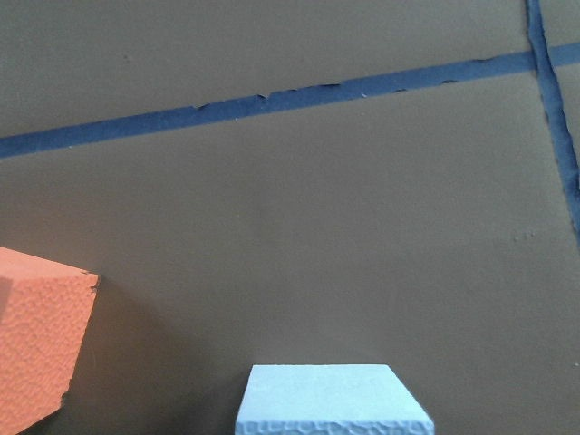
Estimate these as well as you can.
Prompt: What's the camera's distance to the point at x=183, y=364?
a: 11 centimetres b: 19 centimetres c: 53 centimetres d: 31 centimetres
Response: b

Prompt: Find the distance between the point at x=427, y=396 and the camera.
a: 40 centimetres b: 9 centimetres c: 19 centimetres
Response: c

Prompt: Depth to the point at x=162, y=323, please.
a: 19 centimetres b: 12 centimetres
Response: a

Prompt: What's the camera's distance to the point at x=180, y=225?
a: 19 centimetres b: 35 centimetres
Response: a

